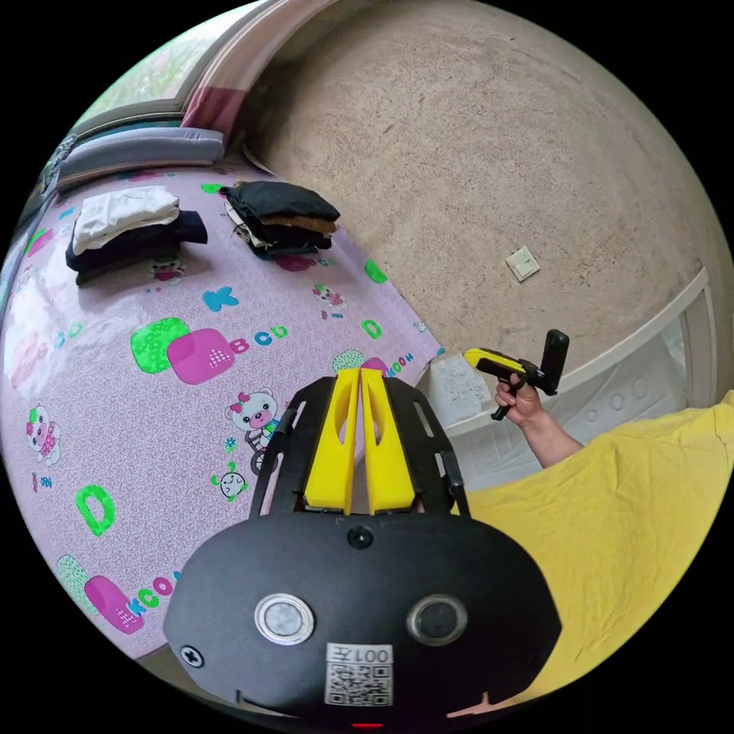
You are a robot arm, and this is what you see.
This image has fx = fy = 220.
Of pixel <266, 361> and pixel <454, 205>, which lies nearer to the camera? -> Comparing pixel <266, 361> with pixel <454, 205>, the nearer to the camera is pixel <266, 361>.
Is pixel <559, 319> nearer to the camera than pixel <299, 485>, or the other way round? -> Weighing pixel <299, 485> against pixel <559, 319> for camera distance, the nearer is pixel <299, 485>.
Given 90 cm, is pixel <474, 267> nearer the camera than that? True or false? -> True.
